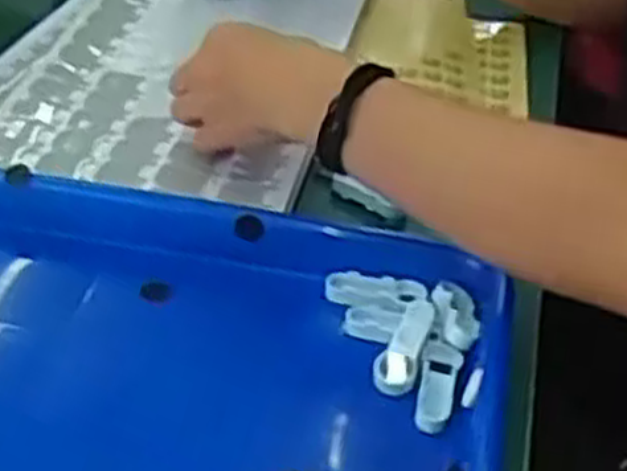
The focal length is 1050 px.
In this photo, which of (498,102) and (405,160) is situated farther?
(498,102)

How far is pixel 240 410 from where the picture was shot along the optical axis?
1.637ft

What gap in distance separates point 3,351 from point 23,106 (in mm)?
193

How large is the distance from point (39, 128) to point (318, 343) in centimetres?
22.8

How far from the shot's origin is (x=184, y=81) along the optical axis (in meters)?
0.587

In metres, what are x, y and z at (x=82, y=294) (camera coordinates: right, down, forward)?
(-0.115, 0.029, 0.518)

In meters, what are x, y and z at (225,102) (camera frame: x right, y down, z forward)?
(-0.046, -0.070, 0.554)

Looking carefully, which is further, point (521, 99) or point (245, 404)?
point (521, 99)

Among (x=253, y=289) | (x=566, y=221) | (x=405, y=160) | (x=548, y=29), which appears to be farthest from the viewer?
(x=548, y=29)

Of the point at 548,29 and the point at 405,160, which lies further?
the point at 548,29

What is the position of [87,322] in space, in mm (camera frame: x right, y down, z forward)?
(-110, 42, 508)

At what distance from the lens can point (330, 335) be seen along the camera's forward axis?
513 millimetres

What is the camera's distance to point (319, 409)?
48.8cm

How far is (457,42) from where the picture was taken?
0.761 m

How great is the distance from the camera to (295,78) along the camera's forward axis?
20.41 inches

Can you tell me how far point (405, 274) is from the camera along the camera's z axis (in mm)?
536

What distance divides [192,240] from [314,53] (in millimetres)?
113

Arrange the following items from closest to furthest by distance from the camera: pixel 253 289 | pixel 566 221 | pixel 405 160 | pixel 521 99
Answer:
pixel 566 221 → pixel 405 160 → pixel 253 289 → pixel 521 99

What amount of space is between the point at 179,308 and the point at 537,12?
16.81 inches

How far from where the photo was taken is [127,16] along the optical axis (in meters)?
0.737

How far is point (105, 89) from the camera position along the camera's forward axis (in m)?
0.664

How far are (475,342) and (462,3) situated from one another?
0.388 m

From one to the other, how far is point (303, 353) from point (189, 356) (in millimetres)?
55
